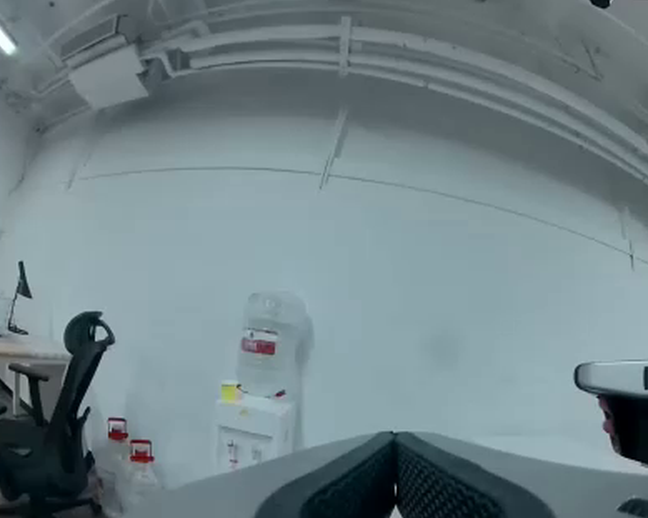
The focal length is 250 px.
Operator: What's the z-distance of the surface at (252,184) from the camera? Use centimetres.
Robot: 165 cm.
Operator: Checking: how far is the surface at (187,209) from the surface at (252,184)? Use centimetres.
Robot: 46 cm.
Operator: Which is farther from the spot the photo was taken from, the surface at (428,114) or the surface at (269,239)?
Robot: The surface at (428,114).
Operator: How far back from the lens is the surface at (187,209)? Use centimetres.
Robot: 167 cm.
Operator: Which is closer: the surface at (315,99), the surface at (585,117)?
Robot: The surface at (585,117).
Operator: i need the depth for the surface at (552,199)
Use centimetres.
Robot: 136 cm.
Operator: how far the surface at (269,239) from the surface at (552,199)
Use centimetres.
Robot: 195 cm.
